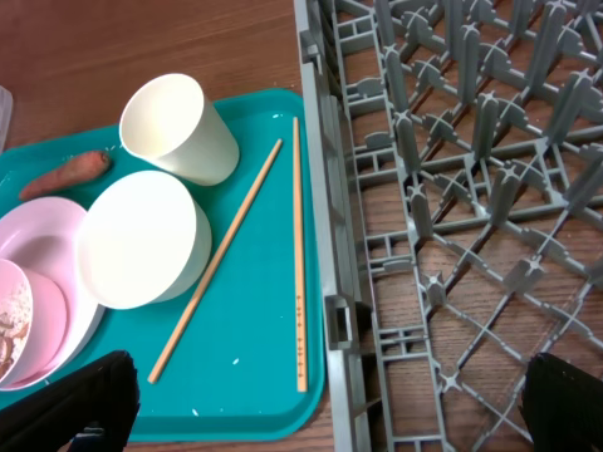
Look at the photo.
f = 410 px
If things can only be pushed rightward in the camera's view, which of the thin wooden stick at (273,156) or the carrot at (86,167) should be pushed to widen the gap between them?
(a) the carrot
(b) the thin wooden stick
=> (b) the thin wooden stick
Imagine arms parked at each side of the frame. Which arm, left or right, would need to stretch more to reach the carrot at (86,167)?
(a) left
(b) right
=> (b) right
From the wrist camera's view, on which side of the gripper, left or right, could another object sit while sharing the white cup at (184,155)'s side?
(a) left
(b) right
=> (a) left
